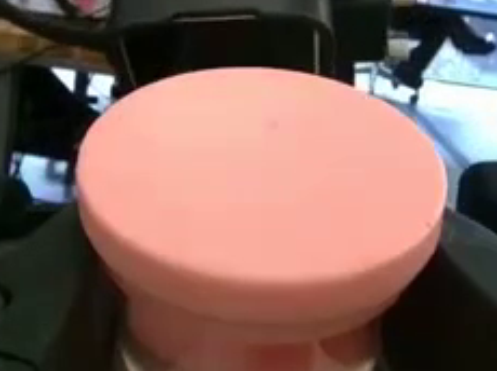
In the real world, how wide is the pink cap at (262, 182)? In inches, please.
Close to 1.6 inches.
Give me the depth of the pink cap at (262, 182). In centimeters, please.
Maybe 7.8 centimeters.
